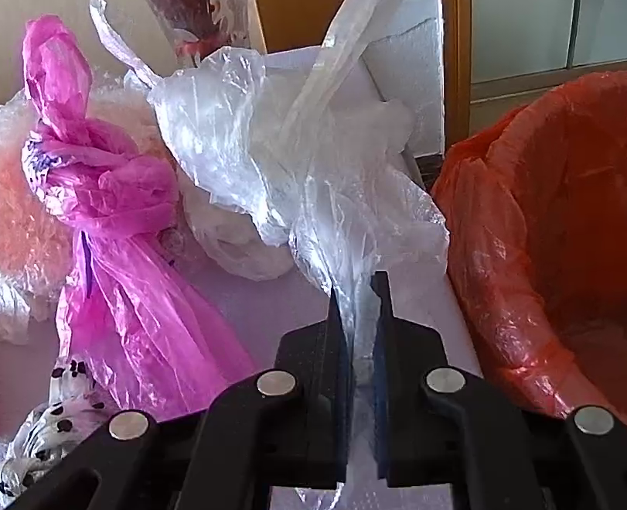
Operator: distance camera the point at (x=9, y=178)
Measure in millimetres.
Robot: From the viewpoint of this photo, the point at (x=9, y=178) is 199 mm away.
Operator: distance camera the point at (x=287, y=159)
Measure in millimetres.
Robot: From the viewpoint of this photo, the point at (x=287, y=159) is 128 mm away.
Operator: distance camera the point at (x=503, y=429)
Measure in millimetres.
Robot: From the viewpoint of this photo, the point at (x=503, y=429) is 69 mm away.
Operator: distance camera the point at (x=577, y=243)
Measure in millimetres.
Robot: From the viewpoint of this photo, the point at (x=577, y=243) is 328 mm away.
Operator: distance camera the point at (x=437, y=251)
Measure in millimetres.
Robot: From the viewpoint of this photo, the point at (x=437, y=251) is 138 mm away.
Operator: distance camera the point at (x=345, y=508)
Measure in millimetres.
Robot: From the viewpoint of this photo, the point at (x=345, y=508) is 152 mm away.
